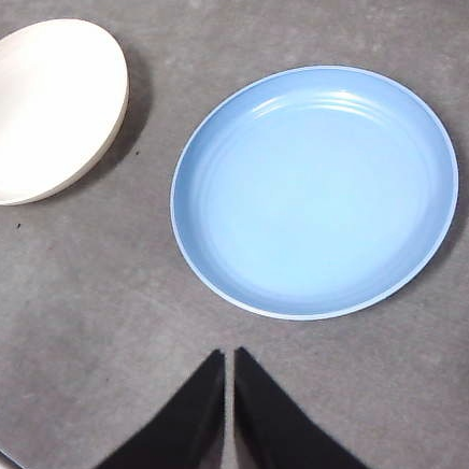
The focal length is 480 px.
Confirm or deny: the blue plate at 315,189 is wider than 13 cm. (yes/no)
yes
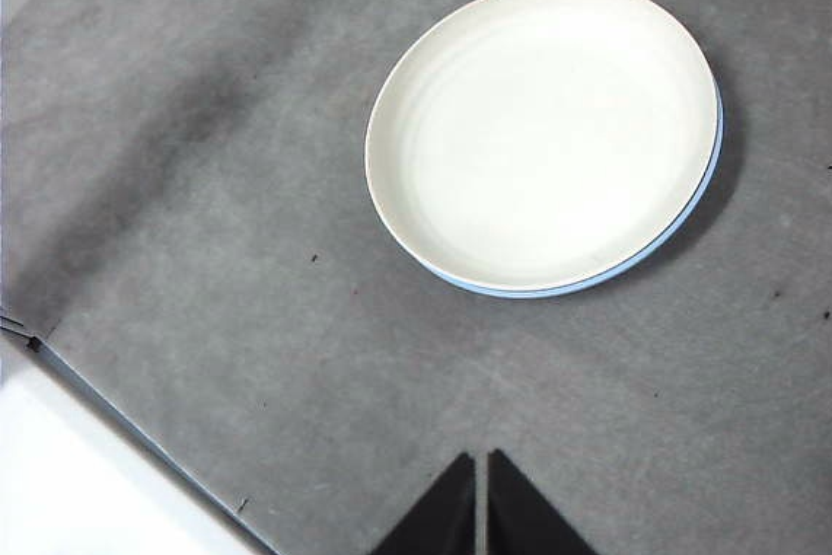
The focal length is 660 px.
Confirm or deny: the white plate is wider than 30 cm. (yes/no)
no
